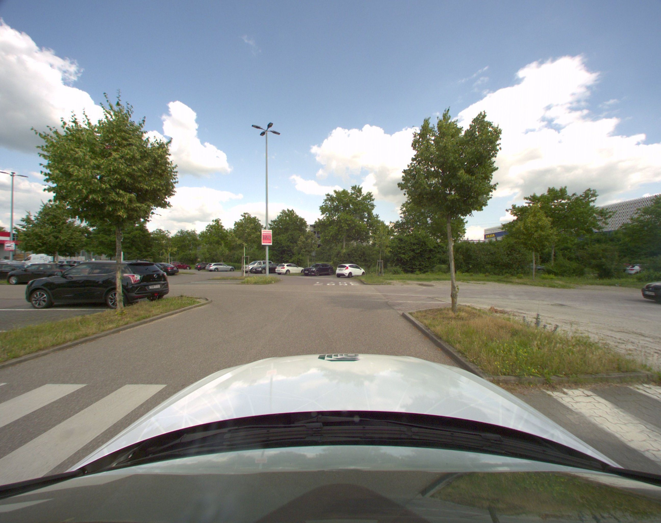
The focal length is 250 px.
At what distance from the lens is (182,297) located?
10.0m

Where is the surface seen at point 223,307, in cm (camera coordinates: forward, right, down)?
(829, -376, 158)

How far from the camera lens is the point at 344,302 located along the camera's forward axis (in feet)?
29.1

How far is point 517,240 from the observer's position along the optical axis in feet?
62.5

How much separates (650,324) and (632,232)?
48.2 metres

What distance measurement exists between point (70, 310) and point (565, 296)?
1959cm

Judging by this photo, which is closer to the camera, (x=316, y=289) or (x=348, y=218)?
(x=316, y=289)

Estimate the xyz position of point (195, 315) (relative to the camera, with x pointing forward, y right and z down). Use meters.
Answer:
(7.04, -3.97, 1.55)

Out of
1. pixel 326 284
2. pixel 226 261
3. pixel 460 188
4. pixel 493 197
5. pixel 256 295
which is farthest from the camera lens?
pixel 226 261

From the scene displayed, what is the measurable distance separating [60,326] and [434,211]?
353 inches

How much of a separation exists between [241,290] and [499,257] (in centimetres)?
2612

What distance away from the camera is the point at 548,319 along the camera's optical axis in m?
6.34

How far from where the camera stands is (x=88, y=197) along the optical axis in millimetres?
5338

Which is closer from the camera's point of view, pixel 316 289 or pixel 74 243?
pixel 316 289

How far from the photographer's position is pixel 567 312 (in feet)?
24.4

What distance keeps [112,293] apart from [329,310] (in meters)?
7.13

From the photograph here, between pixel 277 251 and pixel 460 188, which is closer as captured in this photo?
pixel 460 188

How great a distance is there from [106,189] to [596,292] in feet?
69.0

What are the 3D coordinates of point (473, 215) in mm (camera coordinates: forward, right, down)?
(6734, 3764, -1185)

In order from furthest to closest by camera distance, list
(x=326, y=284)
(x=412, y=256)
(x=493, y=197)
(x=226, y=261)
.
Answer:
(x=226, y=261) > (x=412, y=256) > (x=326, y=284) > (x=493, y=197)

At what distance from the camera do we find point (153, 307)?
754 centimetres

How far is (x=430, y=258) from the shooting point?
102 feet

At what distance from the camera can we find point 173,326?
5906mm
